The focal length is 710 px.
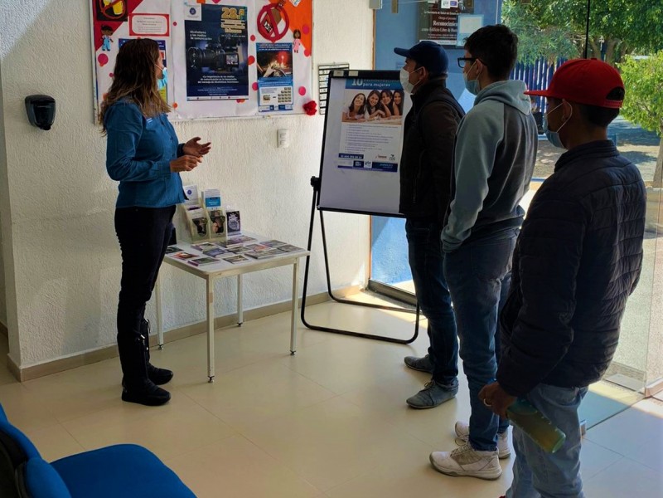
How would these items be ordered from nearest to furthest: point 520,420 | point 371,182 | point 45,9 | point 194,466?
point 520,420 → point 194,466 → point 45,9 → point 371,182

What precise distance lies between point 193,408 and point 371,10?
9.34 feet

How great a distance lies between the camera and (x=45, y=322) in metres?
3.64

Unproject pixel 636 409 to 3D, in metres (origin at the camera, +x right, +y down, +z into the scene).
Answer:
(1.40, 0.73, 3.25)

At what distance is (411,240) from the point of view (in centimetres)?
318

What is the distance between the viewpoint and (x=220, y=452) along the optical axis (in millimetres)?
2938

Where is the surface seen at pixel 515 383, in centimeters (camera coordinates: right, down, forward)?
(45, 32, 172)

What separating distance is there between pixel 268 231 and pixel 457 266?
6.67 ft

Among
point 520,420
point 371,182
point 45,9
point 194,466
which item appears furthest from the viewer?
point 371,182

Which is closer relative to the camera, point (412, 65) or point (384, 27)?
point (412, 65)

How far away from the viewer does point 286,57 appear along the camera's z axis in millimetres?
4312

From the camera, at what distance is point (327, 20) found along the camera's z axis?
4.49m

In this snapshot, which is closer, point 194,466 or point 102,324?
point 194,466

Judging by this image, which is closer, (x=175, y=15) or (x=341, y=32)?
(x=175, y=15)

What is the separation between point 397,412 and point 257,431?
662 millimetres

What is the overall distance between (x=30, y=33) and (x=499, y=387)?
9.18 feet

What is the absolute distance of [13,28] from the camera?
332cm

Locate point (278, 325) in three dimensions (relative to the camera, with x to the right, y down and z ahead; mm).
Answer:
(-327, 477, 4414)

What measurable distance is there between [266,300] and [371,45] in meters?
1.84

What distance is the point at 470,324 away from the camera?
266 cm

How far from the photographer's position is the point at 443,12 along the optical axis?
4.32 metres

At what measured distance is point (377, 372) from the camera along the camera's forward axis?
148 inches

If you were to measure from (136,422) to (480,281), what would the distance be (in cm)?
167
